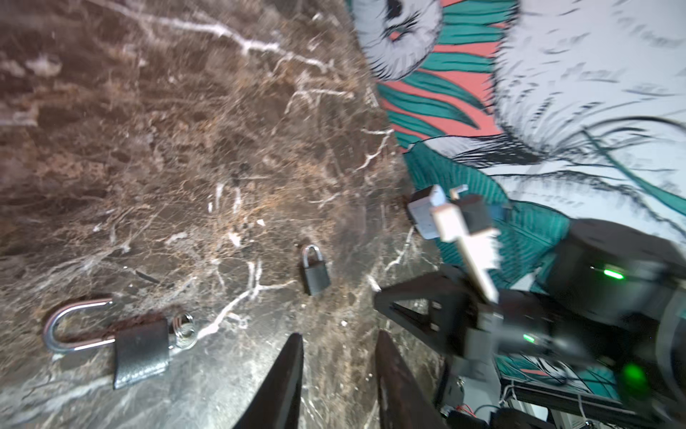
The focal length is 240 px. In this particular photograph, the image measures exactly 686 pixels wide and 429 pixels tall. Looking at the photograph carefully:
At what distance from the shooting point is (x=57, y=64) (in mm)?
162

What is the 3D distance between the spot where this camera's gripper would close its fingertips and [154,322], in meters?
0.146

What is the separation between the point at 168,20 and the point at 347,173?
0.820ft

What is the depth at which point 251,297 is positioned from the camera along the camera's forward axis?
8.81 inches

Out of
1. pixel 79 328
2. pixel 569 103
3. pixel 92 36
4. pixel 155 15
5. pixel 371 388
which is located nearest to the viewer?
pixel 79 328

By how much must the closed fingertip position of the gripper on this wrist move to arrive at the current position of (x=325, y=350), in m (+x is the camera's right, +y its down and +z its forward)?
(-0.011, 0.100, 0.176)

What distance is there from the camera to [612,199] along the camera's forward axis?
0.402 metres

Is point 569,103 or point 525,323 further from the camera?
point 569,103

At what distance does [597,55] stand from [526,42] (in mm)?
94

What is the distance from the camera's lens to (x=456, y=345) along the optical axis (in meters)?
0.223

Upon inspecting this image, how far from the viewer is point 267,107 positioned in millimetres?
281

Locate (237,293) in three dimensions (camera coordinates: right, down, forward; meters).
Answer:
(-0.088, 0.073, 0.216)

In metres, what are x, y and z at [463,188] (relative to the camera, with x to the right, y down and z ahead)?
(0.235, -0.031, 0.441)

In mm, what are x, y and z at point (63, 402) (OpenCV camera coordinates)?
(-155, 105, 137)

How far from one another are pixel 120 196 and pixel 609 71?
61.4 centimetres

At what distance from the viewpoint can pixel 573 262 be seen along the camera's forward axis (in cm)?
19.5

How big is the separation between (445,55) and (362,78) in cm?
16.8

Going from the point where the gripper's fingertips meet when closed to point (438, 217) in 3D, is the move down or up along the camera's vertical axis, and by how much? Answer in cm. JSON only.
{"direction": "up", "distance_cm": 4.1}

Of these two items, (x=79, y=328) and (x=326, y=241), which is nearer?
(x=79, y=328)

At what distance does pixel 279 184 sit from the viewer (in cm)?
27.2

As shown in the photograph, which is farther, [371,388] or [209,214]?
[371,388]

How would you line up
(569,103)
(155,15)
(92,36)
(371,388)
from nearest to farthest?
(92,36) → (155,15) → (371,388) → (569,103)

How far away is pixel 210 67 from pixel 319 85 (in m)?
0.160

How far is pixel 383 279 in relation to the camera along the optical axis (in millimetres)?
374

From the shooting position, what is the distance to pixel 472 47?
17.18 inches

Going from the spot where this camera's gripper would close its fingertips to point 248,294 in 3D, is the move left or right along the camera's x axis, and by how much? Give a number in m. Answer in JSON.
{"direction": "left", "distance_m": 0.080}

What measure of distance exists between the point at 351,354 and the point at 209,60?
34.3cm
